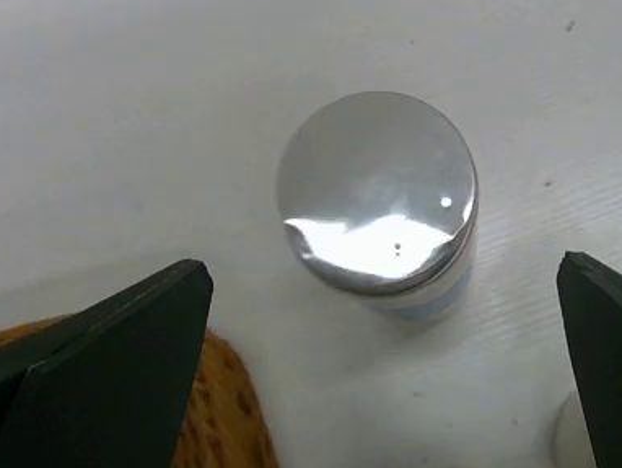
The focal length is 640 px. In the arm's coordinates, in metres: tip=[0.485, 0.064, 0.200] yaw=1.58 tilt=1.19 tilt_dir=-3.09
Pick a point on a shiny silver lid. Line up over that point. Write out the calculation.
Shiny silver lid: at (378, 191)
Spot straight below the gripper: (396, 288)
Gap right in the image ~ -0.005 m
Gap up in the image ~ 0.027 m
Image right, in the arm's axes = (cos(yaw), sin(yaw)) = (cos(1.58), sin(1.58)) = (-0.009, 1.000)
Image up, in the arm's axes = (-sin(yaw), cos(yaw)) = (-1.000, -0.009)
Move = gap right * image right + gap up * image up = -0.005 * (-0.009, 1.000) + 0.027 * (-1.000, -0.009) = (-0.027, -0.005) m
New position = tip + move = (0.485, 0.064) + (-0.027, -0.005) = (0.458, 0.059) m
Distance to move = sqrt((-0.027)**2 + (-0.005)**2) = 0.027 m
Lined up already (within 0.02 m)? 0.027 >= 0.02, so no
